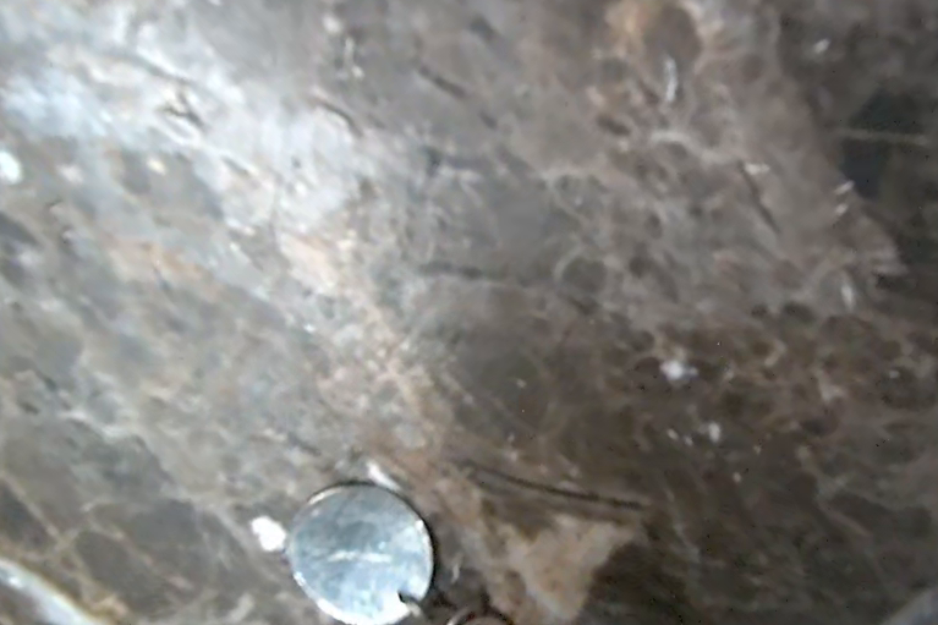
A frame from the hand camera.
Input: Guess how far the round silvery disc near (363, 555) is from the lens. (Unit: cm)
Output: 9.9 centimeters
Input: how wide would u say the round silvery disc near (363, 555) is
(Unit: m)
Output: 0.019 meters
